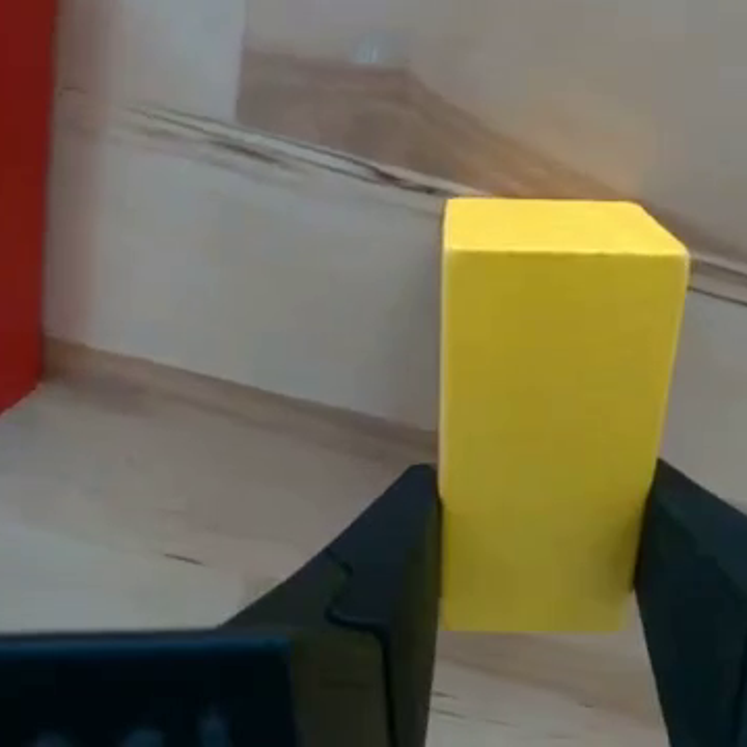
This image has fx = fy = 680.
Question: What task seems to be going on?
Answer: Picking up or placing a block

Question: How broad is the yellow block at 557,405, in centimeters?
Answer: approximately 2.9 cm

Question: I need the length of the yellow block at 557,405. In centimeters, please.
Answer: approximately 6.4 cm

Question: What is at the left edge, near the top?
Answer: It is part of a flat-sided red object, cut off by the edge of the picture.

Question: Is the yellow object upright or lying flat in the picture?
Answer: Upright

